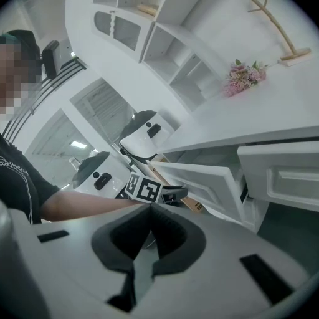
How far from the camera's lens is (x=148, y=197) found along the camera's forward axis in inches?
8.89

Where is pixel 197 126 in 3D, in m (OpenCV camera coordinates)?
(0.138, -0.116, 0.318)

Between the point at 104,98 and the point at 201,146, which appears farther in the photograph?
the point at 104,98

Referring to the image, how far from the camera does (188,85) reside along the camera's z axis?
1.860 feet

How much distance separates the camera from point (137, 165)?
1.119 m

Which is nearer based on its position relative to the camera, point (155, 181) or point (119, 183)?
point (155, 181)

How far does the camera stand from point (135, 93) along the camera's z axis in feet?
3.775

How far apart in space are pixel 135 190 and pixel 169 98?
3.256ft

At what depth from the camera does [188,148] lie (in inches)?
10.51

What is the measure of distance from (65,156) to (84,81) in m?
2.821

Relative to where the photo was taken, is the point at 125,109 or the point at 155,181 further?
the point at 125,109

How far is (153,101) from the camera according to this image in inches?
43.09

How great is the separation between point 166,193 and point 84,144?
12.543 feet

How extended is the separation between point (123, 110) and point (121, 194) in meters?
4.134

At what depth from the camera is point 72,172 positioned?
3903 millimetres

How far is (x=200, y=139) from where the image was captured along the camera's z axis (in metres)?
0.231

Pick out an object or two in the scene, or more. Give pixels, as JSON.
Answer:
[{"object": "drawer", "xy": [202, 182]}]

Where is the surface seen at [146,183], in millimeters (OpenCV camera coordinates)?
(-33, 60, 228)
